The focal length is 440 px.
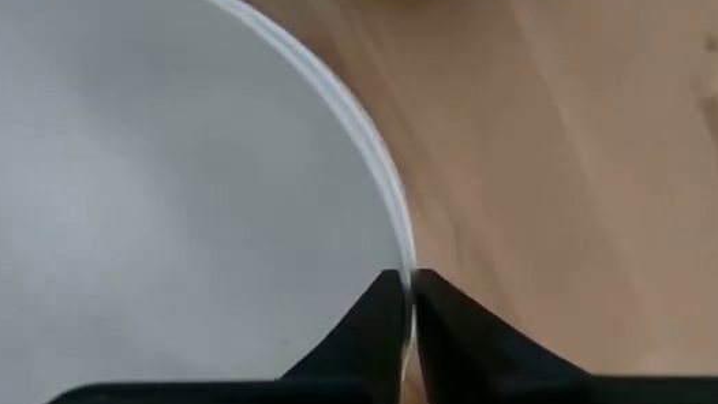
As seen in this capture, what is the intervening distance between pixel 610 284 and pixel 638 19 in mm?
100

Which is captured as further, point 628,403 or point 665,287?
point 665,287

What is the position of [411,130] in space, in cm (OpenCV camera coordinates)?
(2.1, -2.8, 17.3)

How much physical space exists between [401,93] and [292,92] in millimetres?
77

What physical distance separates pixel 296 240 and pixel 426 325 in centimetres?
4.5

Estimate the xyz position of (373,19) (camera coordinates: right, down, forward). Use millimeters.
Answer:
(5, -68, 166)

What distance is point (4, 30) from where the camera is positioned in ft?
0.362

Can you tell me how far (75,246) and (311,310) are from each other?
7.2 centimetres

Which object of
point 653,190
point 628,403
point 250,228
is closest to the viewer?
point 628,403

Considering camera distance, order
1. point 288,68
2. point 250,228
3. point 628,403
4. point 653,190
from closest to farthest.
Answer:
point 628,403 → point 288,68 → point 250,228 → point 653,190

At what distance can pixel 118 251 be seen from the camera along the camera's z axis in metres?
0.130

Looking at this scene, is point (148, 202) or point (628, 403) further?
point (148, 202)

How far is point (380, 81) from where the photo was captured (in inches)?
6.72

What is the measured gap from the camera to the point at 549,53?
0.525 ft

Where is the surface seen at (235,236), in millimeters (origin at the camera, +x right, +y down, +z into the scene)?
(-35, 10, 125)

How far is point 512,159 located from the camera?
17.0 cm

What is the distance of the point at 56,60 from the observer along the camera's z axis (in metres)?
0.114

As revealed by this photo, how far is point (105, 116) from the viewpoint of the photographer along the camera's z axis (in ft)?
0.393

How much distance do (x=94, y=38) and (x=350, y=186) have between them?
0.073 meters

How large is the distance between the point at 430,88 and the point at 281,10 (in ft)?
0.210

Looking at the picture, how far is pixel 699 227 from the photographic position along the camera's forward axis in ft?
0.543

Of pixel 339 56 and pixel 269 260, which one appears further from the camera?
pixel 339 56

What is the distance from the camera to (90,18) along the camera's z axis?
0.107 m
